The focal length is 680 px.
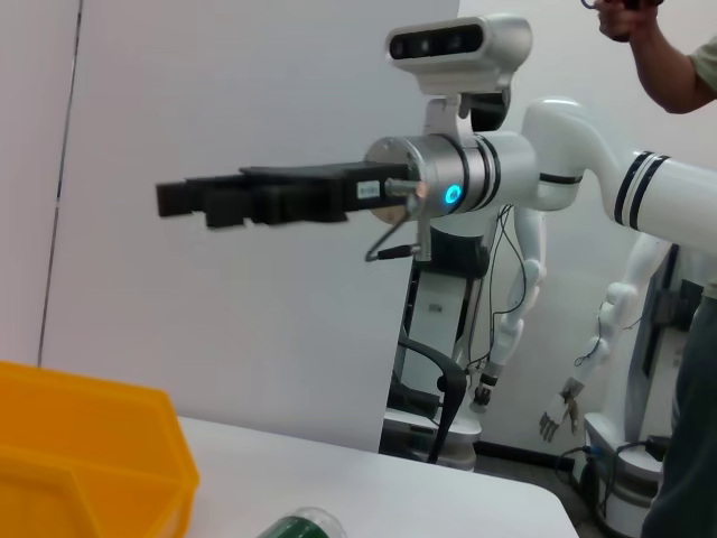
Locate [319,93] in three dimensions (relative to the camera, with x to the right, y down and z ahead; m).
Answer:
(-0.034, -0.192, 0.736)

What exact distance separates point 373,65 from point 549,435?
1.97 m

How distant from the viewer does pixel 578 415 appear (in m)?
2.73

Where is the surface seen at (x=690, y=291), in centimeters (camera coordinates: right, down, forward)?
(119.3, 7.1, 242.2)

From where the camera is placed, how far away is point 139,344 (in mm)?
771

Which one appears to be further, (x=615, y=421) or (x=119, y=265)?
(x=615, y=421)

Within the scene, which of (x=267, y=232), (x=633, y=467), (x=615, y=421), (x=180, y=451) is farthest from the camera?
(x=615, y=421)

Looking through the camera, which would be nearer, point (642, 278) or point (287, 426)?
point (287, 426)

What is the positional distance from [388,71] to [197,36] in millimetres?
205

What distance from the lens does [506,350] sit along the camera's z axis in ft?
7.41

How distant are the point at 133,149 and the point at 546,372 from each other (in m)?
2.36

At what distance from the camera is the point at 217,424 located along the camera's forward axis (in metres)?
0.77

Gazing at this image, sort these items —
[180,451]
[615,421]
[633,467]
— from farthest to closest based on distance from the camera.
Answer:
[615,421], [633,467], [180,451]

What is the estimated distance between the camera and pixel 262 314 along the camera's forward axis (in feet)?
2.51

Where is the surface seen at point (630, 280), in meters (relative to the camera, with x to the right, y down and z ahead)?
(0.956, 0.031, 2.357)

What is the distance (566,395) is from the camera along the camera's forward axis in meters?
2.37

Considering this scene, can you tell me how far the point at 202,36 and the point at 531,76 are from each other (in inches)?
79.17

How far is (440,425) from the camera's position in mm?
1466

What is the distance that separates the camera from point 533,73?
8.221ft

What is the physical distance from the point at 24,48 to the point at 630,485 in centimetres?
222.7

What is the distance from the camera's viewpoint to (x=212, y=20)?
2.385 feet

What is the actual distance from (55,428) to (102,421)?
35mm

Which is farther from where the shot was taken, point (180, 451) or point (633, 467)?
point (633, 467)
